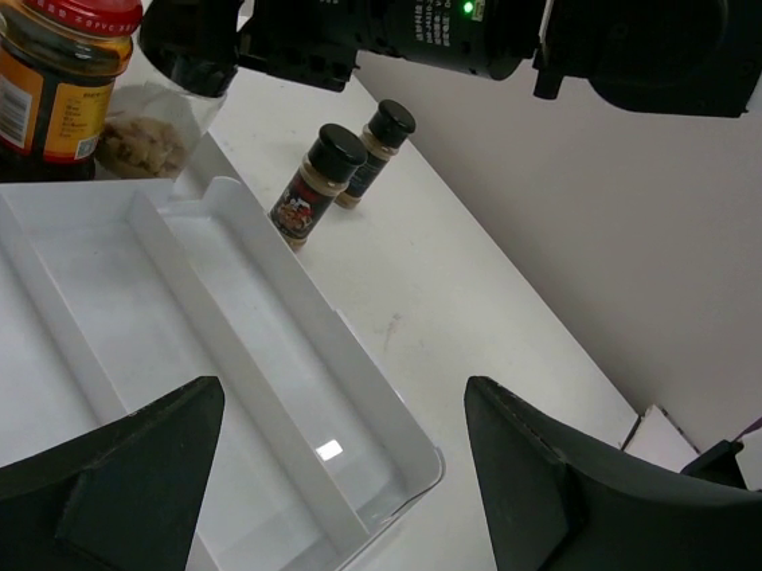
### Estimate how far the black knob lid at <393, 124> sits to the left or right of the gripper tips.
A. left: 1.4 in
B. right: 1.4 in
B

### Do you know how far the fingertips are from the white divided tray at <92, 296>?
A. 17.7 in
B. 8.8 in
B

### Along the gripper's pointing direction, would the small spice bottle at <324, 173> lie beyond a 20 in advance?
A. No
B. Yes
A

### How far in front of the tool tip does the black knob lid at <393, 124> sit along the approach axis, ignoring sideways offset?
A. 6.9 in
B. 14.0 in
B

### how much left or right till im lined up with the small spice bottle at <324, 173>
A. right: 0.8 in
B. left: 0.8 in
B

